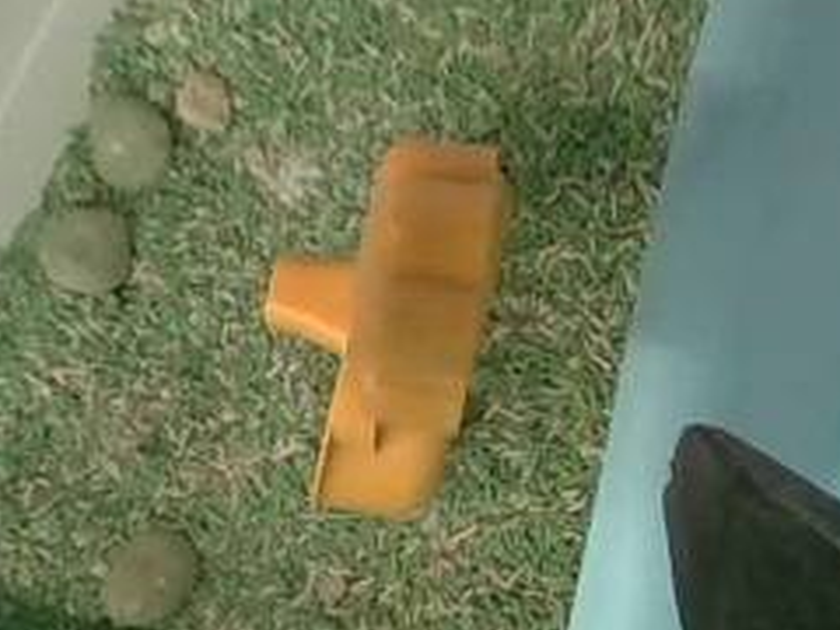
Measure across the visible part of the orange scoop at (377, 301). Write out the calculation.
Physical size ~ 9.0 cm
Endpoints: (327, 504), (418, 141)
Size in pixels = sqrt((418 - 327)**2 + (504 - 141)**2) = 374 px
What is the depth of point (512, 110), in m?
0.413
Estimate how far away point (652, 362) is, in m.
0.228
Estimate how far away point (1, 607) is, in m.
0.442
